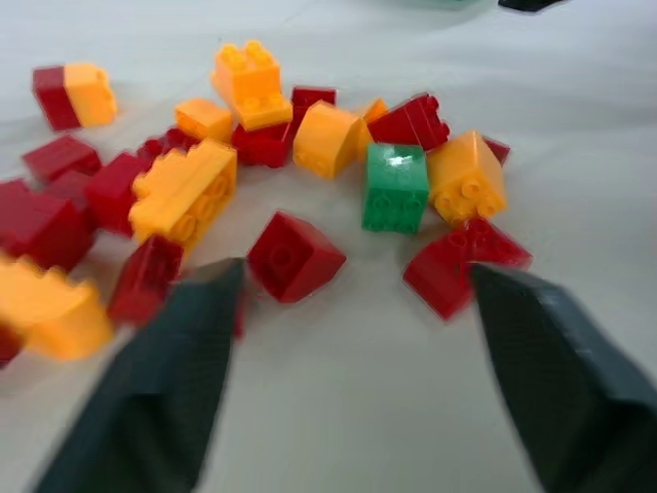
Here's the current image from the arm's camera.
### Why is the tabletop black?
It isn't; it's a pale whitish grey.

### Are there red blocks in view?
Yes, several.

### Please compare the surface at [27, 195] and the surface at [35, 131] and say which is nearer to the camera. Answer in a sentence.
The surface at [27, 195] and the surface at [35, 131] differ in depth, and the closer of them is the surface at [27, 195].

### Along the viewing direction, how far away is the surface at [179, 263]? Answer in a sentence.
Seen from the camera, the surface at [179, 263] lies at a depth of 7.0 inches.

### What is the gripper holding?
Nothing; its fingers are open.

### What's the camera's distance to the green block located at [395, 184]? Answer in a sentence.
As far as I can tell, the green block located at [395, 184] is 7.6 inches from the camera.

